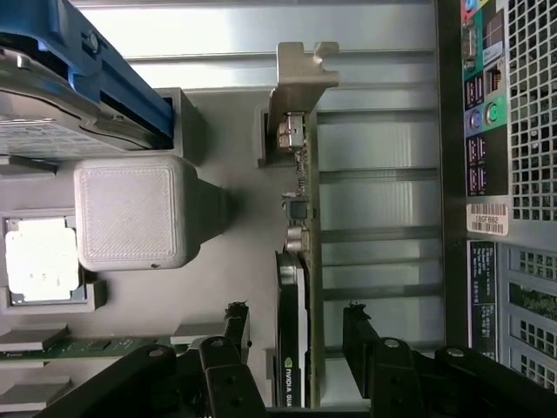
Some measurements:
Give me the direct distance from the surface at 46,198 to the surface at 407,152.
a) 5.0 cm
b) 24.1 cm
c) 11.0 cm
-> b
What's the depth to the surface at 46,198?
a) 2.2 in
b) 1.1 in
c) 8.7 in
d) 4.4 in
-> c
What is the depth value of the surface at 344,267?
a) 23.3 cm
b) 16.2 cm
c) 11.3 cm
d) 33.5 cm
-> a
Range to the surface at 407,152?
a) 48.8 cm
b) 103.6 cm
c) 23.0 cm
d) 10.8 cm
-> c
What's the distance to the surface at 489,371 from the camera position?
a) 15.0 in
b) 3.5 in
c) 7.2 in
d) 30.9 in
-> b
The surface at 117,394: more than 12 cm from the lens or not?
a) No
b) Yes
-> a
